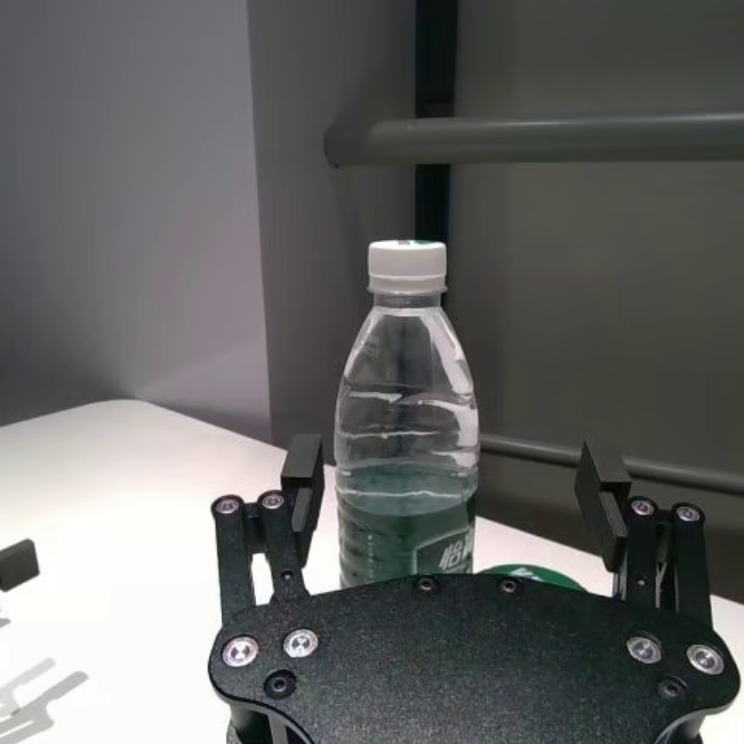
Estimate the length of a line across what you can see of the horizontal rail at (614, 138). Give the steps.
True span ≈ 4.0 cm
Endpoints: (614, 118), (615, 161)
Apparent span = √((615 - 614)² + (161 - 118)²) = 43 px
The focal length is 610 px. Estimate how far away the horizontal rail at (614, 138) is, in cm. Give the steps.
Distance from the camera = focal length × true span / apparent span = 610 × 4.0 / 43 = 56.7 cm
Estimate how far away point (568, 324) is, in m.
0.879
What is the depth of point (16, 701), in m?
0.306
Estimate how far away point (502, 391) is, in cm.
95.9
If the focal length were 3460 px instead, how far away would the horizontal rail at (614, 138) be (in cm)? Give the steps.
Distance from the camera = focal length × true span / apparent span = 3460 × 4.0 / 43 = 321.9 cm
